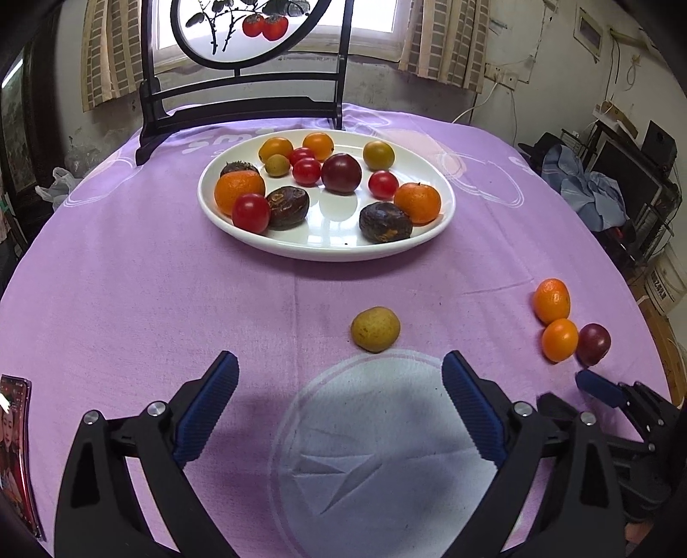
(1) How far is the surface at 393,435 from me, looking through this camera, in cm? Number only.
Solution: 13.0
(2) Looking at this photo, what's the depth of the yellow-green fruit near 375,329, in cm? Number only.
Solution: 15.0
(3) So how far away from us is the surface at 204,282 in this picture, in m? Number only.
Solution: 0.183
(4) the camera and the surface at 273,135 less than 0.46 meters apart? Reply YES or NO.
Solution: YES
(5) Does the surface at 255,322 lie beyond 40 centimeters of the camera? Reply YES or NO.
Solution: NO
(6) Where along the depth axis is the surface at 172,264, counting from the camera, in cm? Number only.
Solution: 19.0
